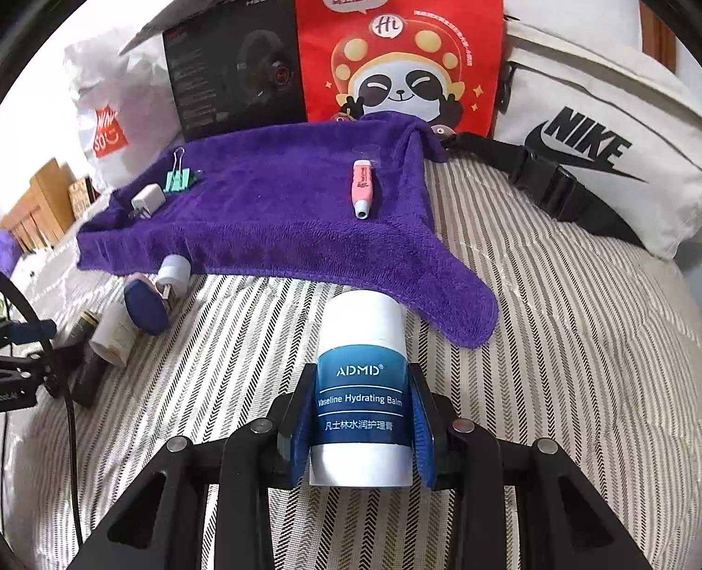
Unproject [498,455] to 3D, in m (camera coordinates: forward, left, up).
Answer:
(0.057, -0.038, -0.044)

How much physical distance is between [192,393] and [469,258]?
0.596 ft

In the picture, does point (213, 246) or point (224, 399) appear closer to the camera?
point (224, 399)

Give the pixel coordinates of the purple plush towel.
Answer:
[283,217]

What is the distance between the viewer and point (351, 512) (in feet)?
0.274

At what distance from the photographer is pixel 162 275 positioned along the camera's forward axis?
0.502ft

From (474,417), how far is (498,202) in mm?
191

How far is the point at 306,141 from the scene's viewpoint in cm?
29.3

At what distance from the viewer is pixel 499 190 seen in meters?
0.239

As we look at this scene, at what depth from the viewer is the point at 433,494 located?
0.086 m

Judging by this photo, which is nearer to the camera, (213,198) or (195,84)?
(213,198)

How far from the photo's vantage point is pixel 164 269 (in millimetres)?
156

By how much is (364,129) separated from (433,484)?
1.010 feet

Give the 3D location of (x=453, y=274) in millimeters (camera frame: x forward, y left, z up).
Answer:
(125, -47, 5)

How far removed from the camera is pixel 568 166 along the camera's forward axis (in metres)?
0.213

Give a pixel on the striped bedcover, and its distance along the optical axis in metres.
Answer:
[565,356], 0.118 metres

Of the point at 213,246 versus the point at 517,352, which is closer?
the point at 517,352

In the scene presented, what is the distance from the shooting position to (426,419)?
7.6 cm

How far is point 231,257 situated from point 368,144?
0.197 meters
